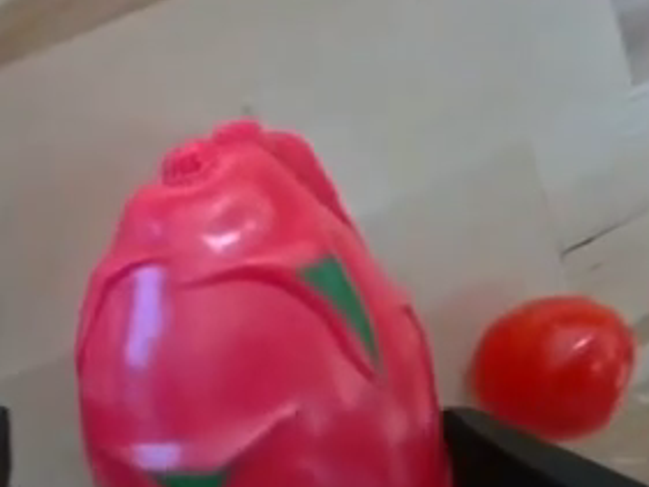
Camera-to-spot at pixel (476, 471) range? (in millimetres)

Approx. 100 millimetres

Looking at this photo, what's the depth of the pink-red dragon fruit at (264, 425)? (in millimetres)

Approx. 80 millimetres

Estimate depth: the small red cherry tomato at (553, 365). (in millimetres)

Approx. 125 millimetres

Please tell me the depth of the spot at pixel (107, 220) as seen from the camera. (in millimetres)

Approx. 113 millimetres

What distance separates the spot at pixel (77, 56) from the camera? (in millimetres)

Approx. 111 millimetres

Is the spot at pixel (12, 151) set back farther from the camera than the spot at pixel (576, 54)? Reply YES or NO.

NO

